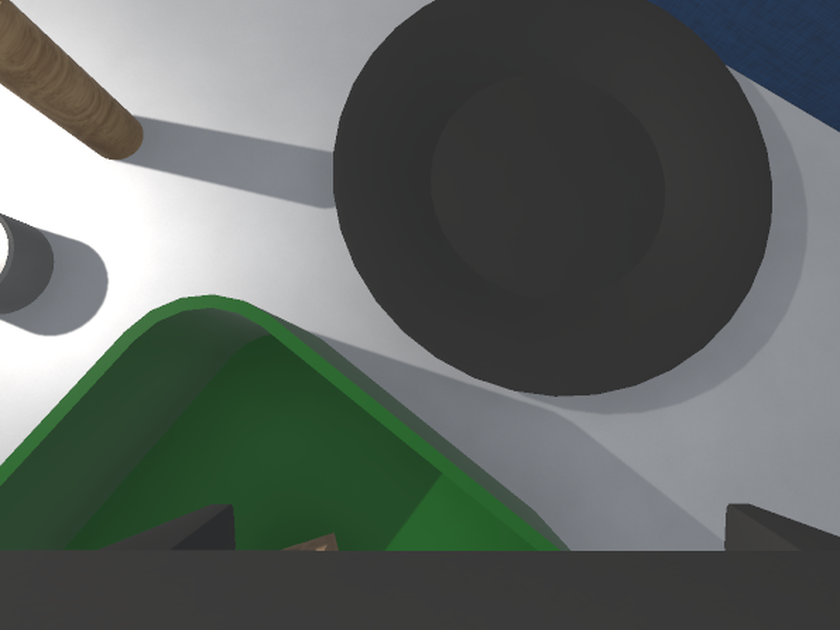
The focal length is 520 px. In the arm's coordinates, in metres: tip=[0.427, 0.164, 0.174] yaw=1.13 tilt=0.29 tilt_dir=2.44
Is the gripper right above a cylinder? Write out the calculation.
Cylinder: pixel (62, 88)
Going straight down, the gripper lands at: (447, 452)
Gap right in the picture ≈ -0.135 m
Gap up in the picture ≈ 0.127 m
Picture right, in the arm's axes = (cos(yaw), sin(yaw)) = (cos(1.13), sin(1.13)) = (0.427, 0.904)
Picture up, in the arm's axes = (-sin(yaw), cos(yaw)) = (-0.904, 0.427)
Move = gap right × picture right + gap up × picture up = -0.135 × (0.427, 0.904) + 0.127 × (-0.904, 0.427) = (-0.172, -0.068) m
New position = tip + move = (0.427, 0.164) + (-0.172, -0.068) = (0.255, 0.096) m
Length of the move = √((-0.172)² + (-0.068)²) = 0.185 m
Lined up (within 0.02 m)? 0.185 ≥ 0.02, so no
